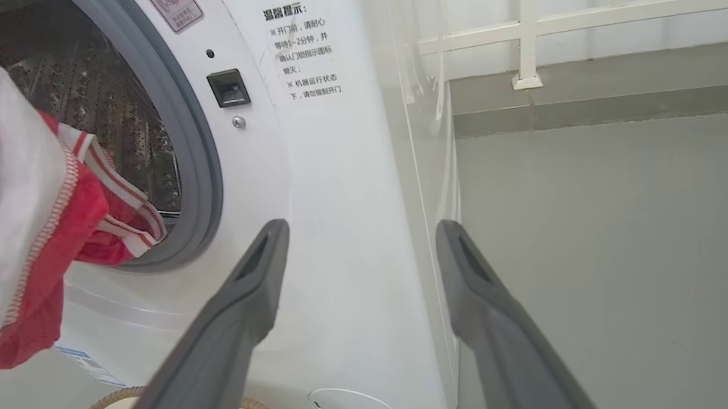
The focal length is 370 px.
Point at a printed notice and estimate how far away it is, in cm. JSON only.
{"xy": [298, 28], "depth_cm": 16.9}
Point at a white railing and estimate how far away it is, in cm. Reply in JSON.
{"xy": [681, 1], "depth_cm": 77.5}
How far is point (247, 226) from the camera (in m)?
0.284
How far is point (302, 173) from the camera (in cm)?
21.7
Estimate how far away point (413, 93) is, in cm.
24.3
